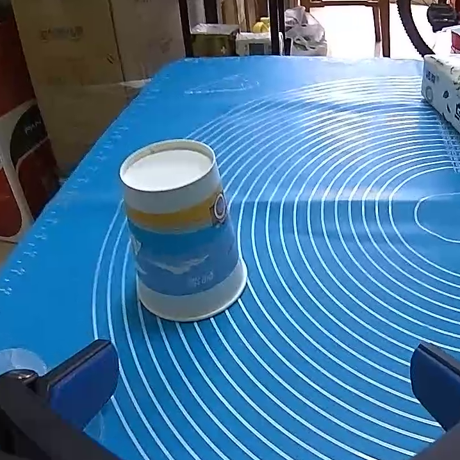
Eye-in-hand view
> For a two-finger grasp, how wide is the white paper cup near column 189, row 266, in inches? Digits only.
2.1
> What is the longest measurement of the white paper cup near column 189, row 266, in inches? Digits only.
3.9
> The white paper cup near column 189, row 266 — depth, in inches? Digits only.
9.8
